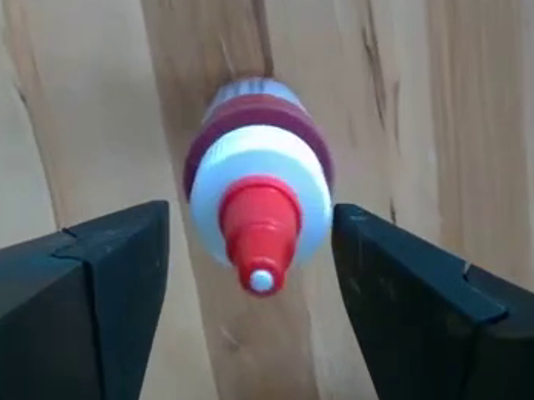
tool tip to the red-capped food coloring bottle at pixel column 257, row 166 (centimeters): 2
